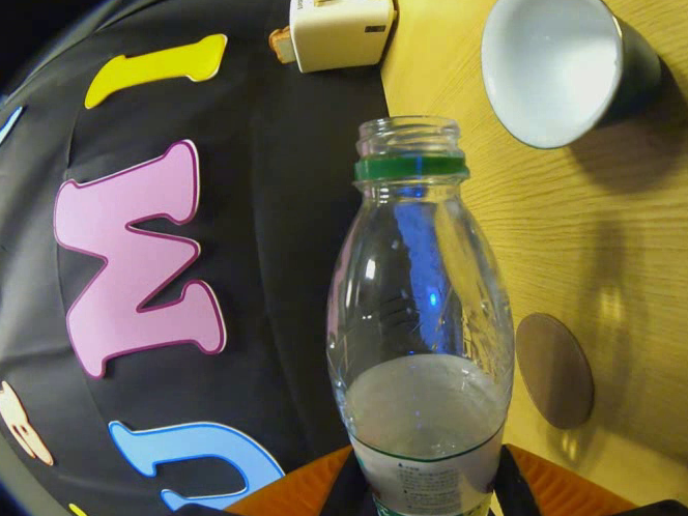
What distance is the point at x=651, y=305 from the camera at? approx. 9.3 cm
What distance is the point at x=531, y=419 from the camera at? approx. 21.0 cm
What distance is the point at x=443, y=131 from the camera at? approx. 8.8 cm
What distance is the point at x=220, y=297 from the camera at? approx. 48.0 cm
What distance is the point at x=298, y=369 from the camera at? approx. 48.9 cm
